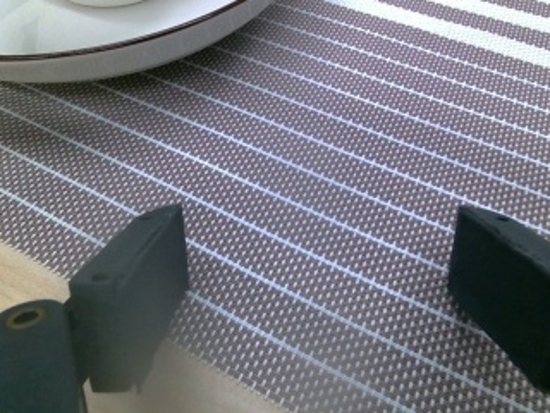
**Question:** What distance separates the striped placemat @ (x=370, y=129) from the camera?
**Answer:** The striped placemat @ (x=370, y=129) sits about 5.1 in away.

**Question:** What distance separates the spot at pixel (x=107, y=178) from the camera?
**Answer:** The spot at pixel (x=107, y=178) sits about 4.8 in away.

**Question:** What distance separates the spot at pixel (x=78, y=238) from the camera?
**Answer:** The spot at pixel (x=78, y=238) sits about 4.4 in away.

**Question:** What distance separates the spot at pixel (x=470, y=92) from the camera?
**Answer:** The spot at pixel (x=470, y=92) sits about 5.4 in away.

**Question:** What distance separates the spot at pixel (x=535, y=83) from the camera?
**Answer:** The spot at pixel (x=535, y=83) sits about 5.5 in away.

